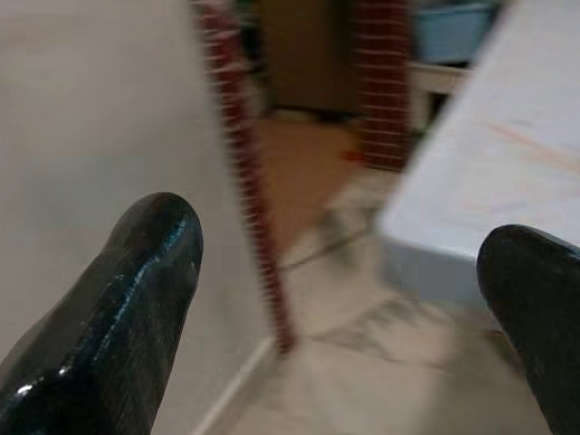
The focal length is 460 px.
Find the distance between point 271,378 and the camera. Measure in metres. 1.009 metres or so.
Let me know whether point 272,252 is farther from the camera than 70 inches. nope
